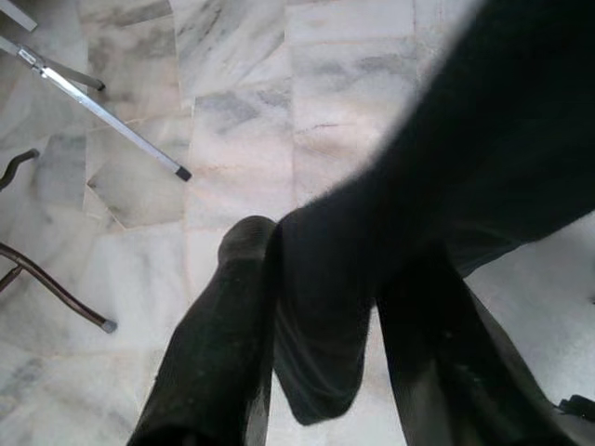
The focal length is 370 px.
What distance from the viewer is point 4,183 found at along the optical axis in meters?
0.867

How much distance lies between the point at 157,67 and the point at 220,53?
7.69 inches

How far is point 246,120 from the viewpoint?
2.900ft

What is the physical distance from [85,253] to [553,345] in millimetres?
995

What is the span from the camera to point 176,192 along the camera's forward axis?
88.8cm

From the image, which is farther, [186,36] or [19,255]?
[186,36]

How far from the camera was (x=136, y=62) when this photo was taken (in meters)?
1.053

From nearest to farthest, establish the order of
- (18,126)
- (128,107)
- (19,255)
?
(19,255) → (128,107) → (18,126)

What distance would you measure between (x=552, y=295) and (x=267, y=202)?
1.800 feet

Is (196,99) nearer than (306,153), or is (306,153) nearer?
(306,153)

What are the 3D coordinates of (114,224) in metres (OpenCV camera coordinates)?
(-0.456, -0.006, 0.915)

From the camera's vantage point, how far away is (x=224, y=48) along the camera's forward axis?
967mm

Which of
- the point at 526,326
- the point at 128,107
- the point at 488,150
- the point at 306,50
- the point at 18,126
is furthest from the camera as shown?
the point at 18,126

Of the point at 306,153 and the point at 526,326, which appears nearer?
the point at 526,326

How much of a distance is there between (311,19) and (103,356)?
0.927 meters

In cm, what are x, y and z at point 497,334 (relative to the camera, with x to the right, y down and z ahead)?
(3.6, 1.9, 6.8)

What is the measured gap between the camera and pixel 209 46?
0.983m

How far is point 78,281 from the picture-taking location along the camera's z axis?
2.963ft

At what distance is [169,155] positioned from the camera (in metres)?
0.925

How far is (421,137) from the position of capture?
3.77 inches

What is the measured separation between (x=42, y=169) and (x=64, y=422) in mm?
667

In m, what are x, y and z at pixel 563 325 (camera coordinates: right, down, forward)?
(0.417, 0.156, 0.593)
